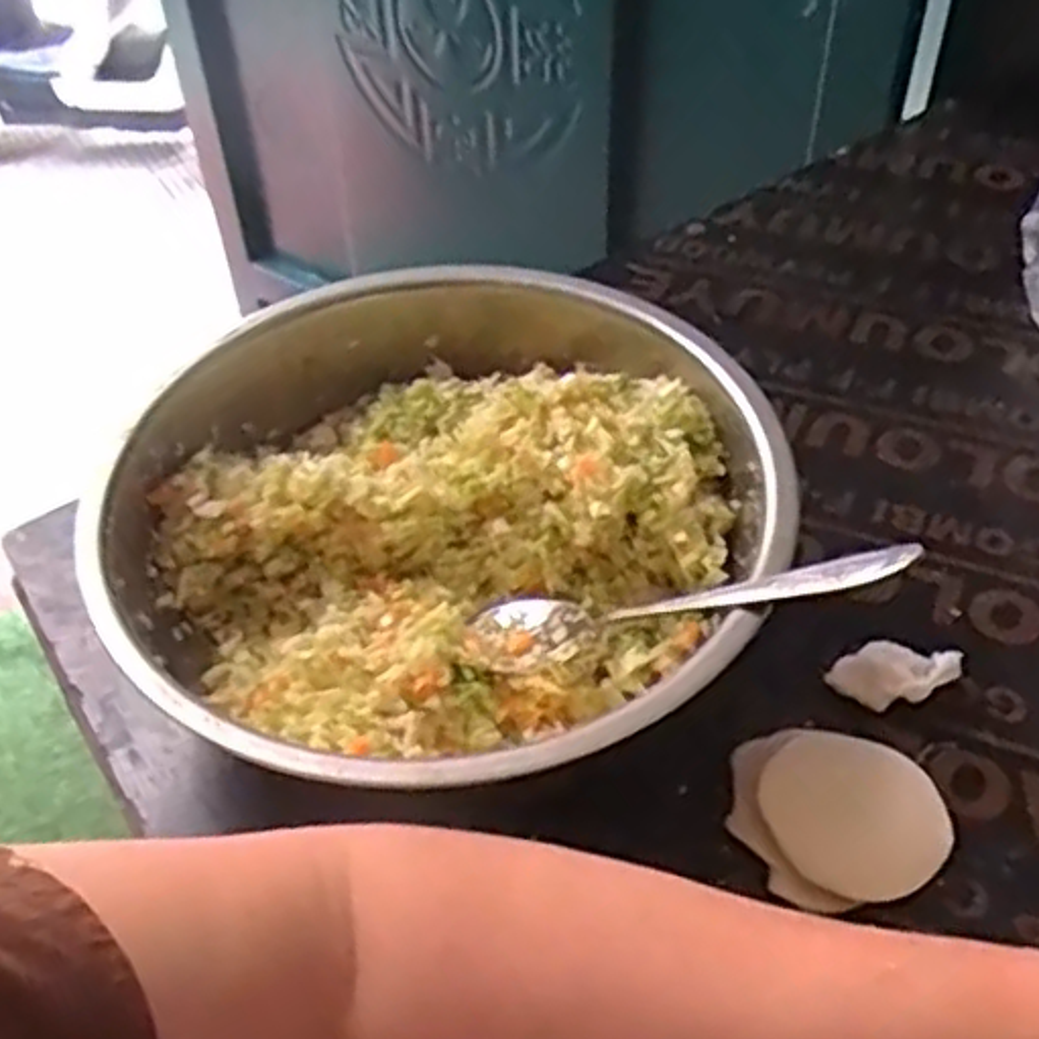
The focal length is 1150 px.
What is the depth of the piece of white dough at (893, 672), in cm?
43.4
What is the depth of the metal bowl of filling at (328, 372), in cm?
44.2
